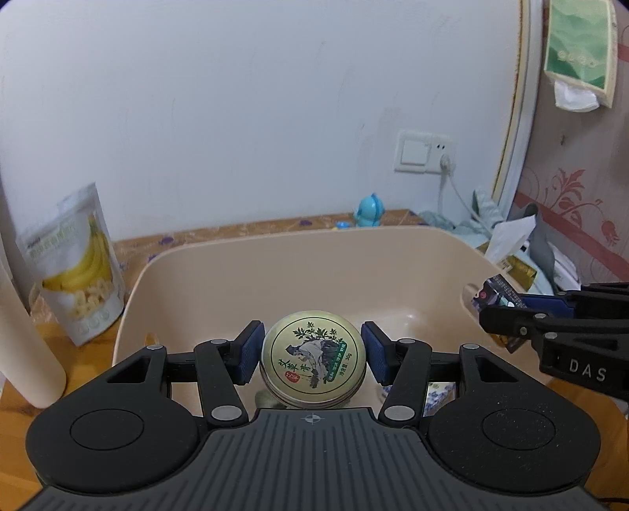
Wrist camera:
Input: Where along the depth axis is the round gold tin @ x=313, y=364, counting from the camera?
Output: 0.124 m
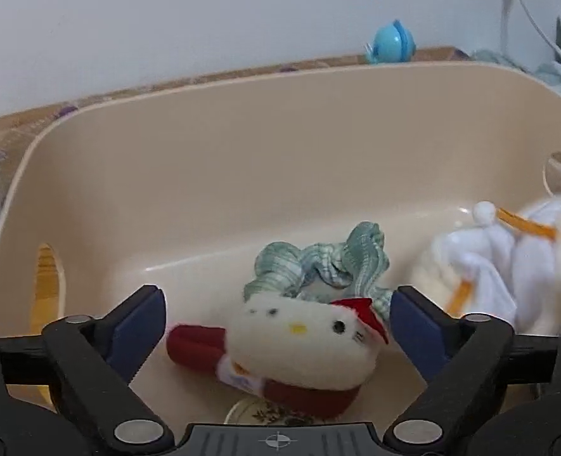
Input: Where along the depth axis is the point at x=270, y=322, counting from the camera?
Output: 0.204 m
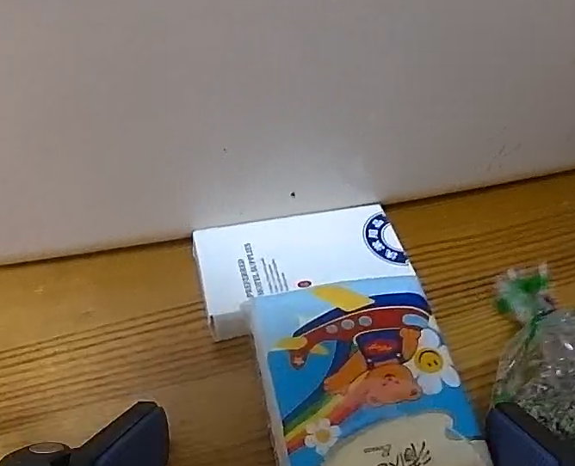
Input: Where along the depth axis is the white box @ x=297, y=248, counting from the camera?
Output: 0.187 m
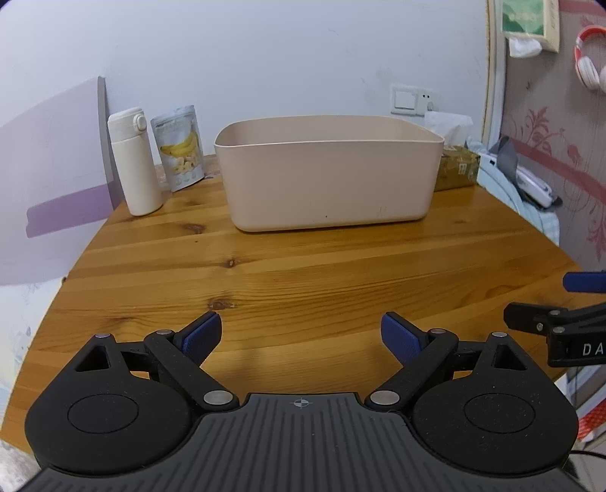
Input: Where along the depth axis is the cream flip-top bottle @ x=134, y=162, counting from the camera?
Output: 0.374 m
